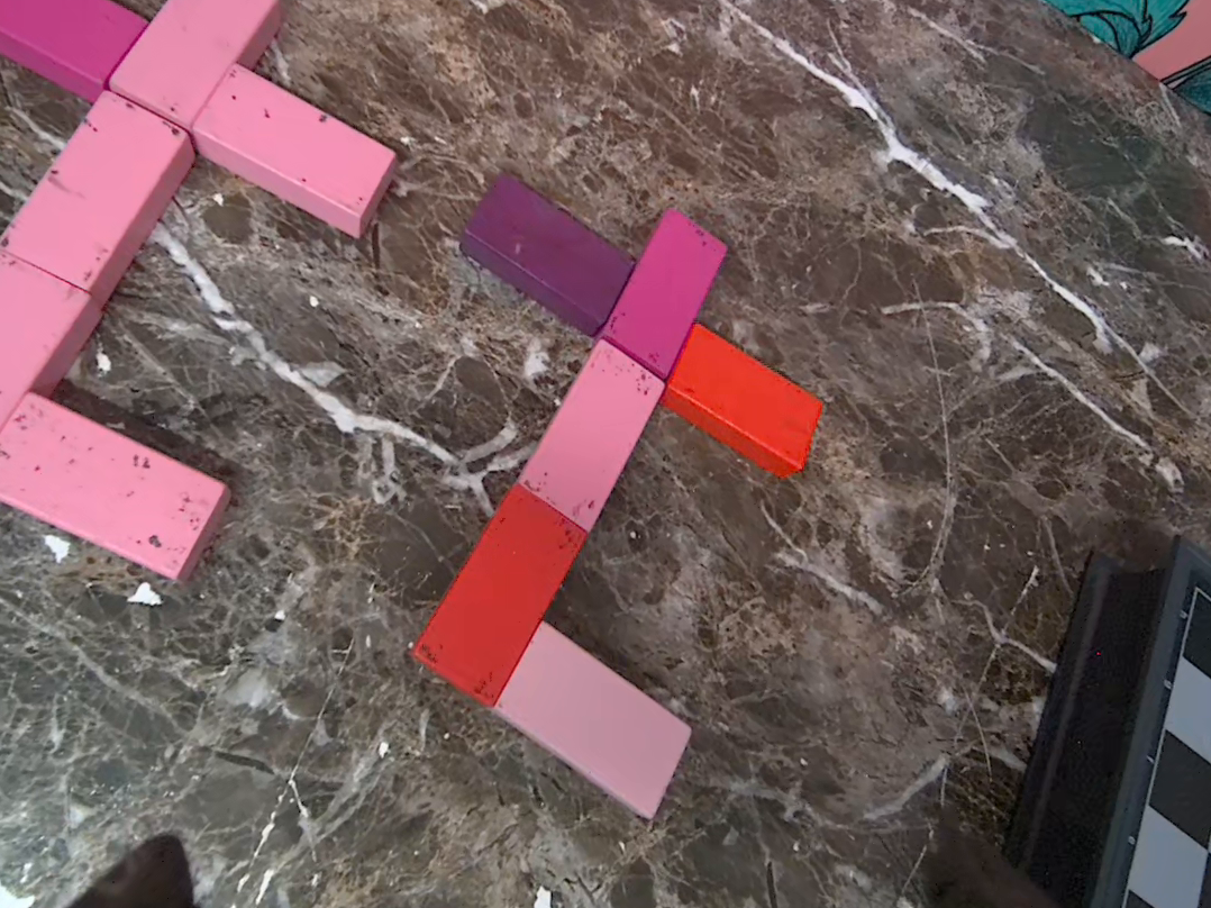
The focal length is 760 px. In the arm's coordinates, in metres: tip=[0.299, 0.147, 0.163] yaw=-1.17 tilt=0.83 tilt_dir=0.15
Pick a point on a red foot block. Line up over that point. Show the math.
Red foot block: pixel (477, 634)
Going straight down, the gripper lands at: (428, 780)
Offset right in the picture ≈ 0.011 m
Offset up in the picture ≈ 0.041 m
Picture right, in the arm's axes = (cos(yaw), sin(yaw)) = (cos(-1.17), sin(-1.17)) = (0.390, -0.921)
Picture up, in the arm's axes = (-sin(yaw), cos(yaw)) = (0.921, 0.390)
Move = offset right × picture right + offset up × picture up = 0.011 × (0.390, -0.921) + 0.041 × (0.921, 0.390) = (0.042, 0.006) m
Target = tip + move = (0.299, 0.147) + (0.042, 0.006) = (0.341, 0.153) m
Length of the move = √(0.042² + 0.006²) = 0.042 m
Lined up already (within 0.02 m)? 0.042 ≥ 0.02, so no
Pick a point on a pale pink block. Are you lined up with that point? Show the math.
Pale pink block: pixel (582, 714)
Going straight down, the gripper lands at: (428, 780)
Offset right in the picture ≈ 0.046 m
Offset up in the picture ≈ 0.019 m
Picture right, in the arm's axes = (cos(yaw), sin(yaw)) = (cos(-1.17), sin(-1.17)) = (0.390, -0.921)
Picture up, in the arm's axes = (-sin(yaw), cos(yaw)) = (0.921, 0.390)
Move = offset right × picture right + offset up × picture up = 0.046 × (0.390, -0.921) + 0.019 × (0.921, 0.390) = (0.035, -0.035) m
Target = tip + move = (0.299, 0.147) + (0.035, -0.035) = (0.334, 0.112) m
Length of the move = √(0.035² + (-0.035)²) = 0.049 m
Lined up (within 0.02 m)? 0.049 ≥ 0.02, so no
